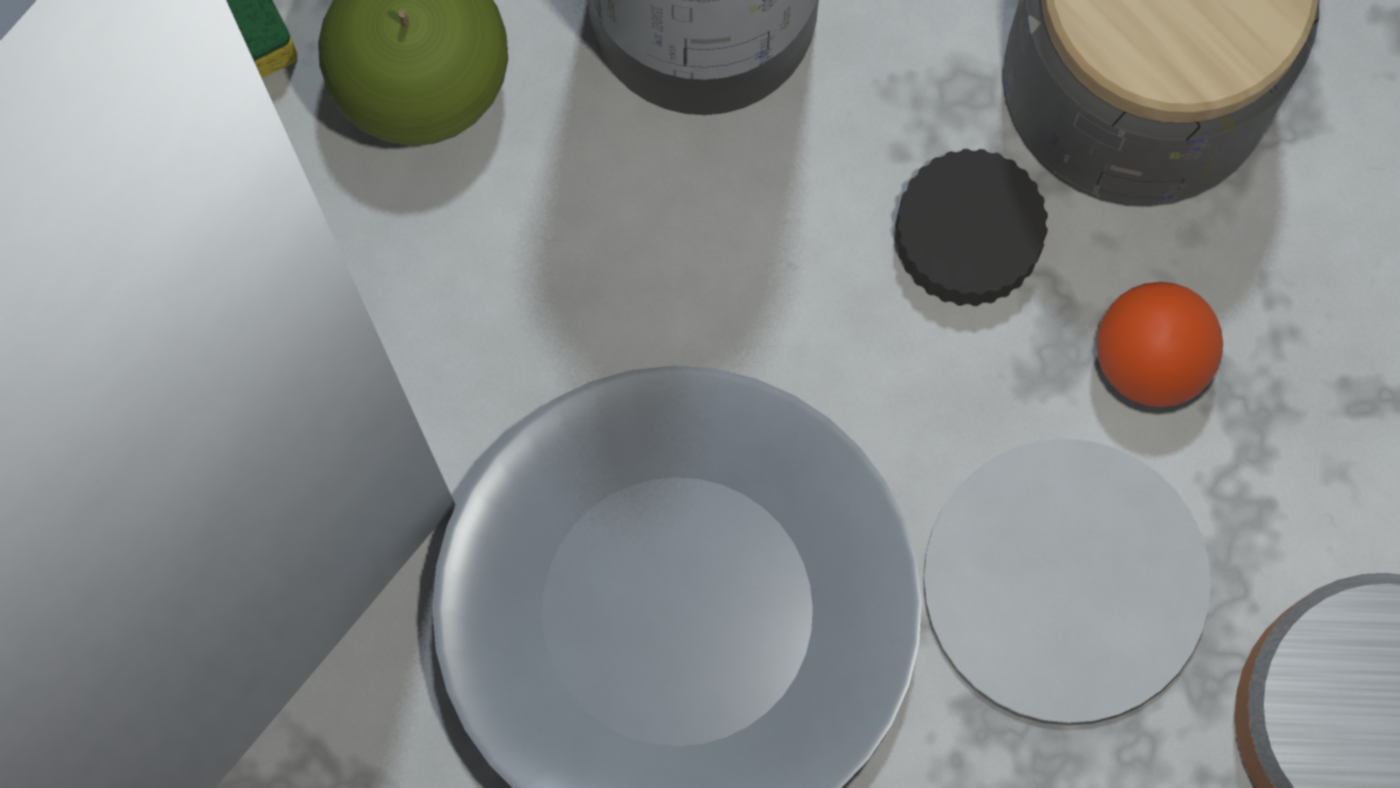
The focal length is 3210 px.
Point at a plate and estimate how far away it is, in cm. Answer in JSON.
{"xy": [677, 591], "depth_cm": 101.8}
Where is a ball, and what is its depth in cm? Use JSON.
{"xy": [1160, 344], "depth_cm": 99.8}
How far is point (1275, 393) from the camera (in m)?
1.03
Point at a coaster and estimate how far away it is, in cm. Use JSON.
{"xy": [1067, 581], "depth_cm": 101.9}
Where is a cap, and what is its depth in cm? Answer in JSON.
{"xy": [970, 227], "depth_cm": 102.8}
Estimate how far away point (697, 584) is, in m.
1.02
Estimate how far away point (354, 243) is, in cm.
104.5
